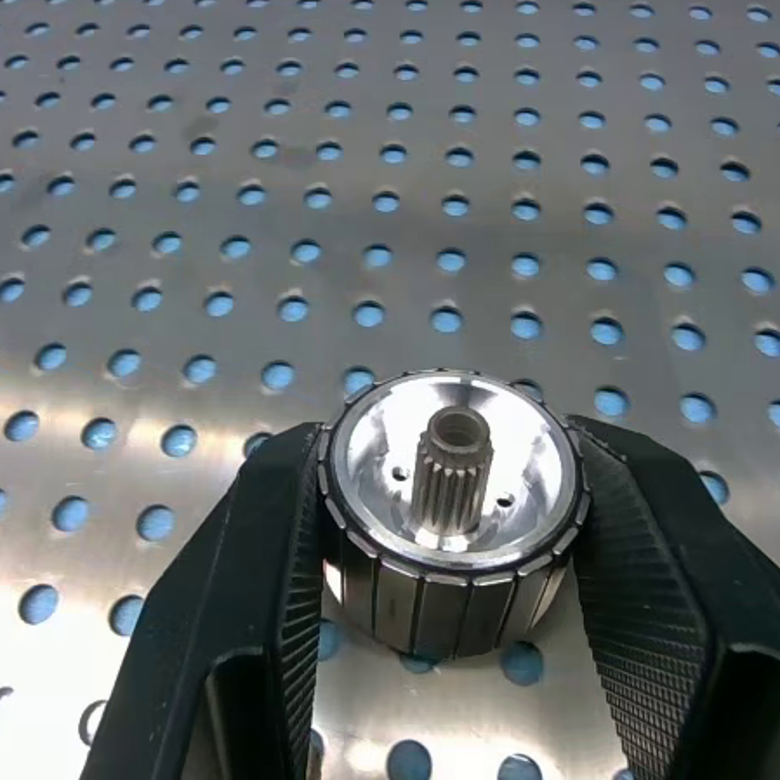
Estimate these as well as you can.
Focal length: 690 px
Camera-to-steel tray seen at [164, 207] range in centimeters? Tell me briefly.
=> About 17.9cm.
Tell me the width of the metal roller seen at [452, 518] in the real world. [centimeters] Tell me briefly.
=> 3.3cm wide.
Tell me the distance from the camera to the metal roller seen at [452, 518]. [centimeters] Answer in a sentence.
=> I'd estimate 8.6cm.
